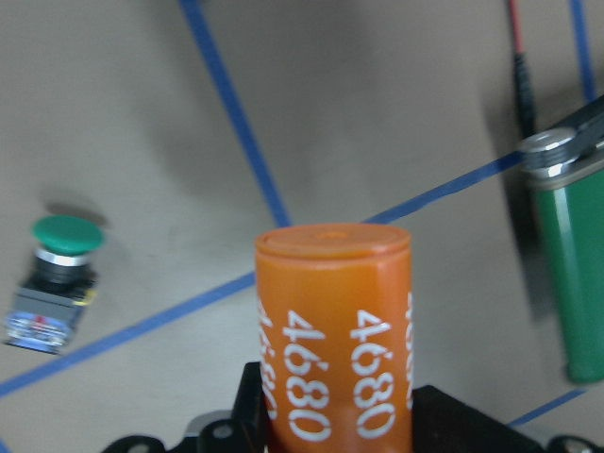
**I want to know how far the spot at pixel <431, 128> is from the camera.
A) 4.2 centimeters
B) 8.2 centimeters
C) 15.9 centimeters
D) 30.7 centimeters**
D)

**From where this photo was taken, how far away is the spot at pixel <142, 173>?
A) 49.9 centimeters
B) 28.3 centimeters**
B)

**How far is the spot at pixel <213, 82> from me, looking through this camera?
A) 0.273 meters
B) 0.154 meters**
A)

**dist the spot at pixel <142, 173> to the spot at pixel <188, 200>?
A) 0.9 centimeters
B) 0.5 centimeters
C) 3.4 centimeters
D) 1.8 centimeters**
C)

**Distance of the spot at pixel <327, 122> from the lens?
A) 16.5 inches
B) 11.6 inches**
B)

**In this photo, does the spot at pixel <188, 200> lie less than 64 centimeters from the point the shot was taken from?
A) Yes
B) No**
A)

